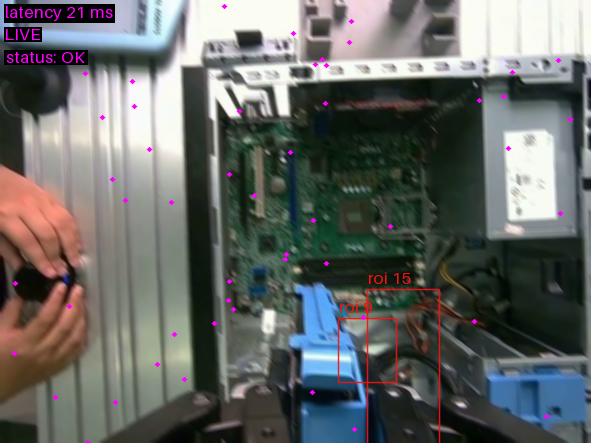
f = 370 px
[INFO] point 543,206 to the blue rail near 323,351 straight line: 28.5cm.
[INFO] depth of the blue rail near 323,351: 13.0cm.
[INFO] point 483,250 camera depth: 46.6cm.
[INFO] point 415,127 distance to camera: 45.1cm.
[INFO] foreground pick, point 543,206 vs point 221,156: Point 543,206.
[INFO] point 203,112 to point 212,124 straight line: 1.2cm.
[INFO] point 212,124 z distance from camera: 30.6cm.
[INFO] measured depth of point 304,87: 31.9cm.
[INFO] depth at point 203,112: 30.2cm.
